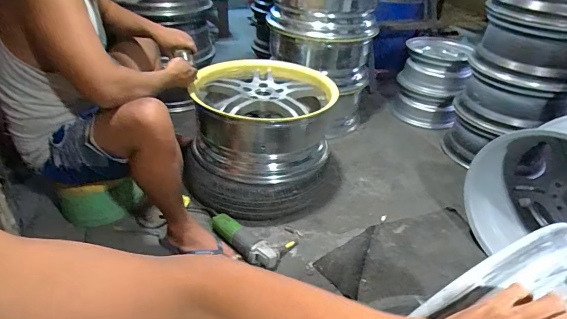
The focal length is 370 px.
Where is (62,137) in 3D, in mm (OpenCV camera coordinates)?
(-547, -54, 916)

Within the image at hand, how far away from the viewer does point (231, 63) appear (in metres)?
1.438

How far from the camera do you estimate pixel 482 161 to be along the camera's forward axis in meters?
1.085

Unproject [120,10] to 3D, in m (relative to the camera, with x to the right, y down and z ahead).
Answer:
(-0.515, -0.473, 1.171)

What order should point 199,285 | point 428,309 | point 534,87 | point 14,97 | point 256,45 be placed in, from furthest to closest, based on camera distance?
point 256,45 > point 534,87 > point 14,97 > point 428,309 > point 199,285

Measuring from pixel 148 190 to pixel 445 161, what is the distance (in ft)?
4.006

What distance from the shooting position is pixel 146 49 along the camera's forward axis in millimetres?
1340

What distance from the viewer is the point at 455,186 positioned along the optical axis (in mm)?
1448

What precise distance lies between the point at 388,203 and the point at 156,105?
881 mm

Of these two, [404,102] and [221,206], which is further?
[404,102]

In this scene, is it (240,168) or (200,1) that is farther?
(200,1)

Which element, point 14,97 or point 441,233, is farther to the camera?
point 441,233

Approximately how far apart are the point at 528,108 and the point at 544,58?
7.06 inches

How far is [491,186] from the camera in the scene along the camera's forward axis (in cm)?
110.8

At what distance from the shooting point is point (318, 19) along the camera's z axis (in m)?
1.478

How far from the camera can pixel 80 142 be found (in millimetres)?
894

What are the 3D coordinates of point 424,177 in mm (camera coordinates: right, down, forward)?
(586, 75, 1530)

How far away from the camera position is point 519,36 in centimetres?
132.9

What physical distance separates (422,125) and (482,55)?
0.488m

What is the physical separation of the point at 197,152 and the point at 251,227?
32.5 cm

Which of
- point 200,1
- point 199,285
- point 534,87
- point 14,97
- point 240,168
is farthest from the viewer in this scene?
point 200,1

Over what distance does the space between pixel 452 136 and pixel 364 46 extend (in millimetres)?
570

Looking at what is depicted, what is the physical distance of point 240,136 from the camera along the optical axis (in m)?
1.112
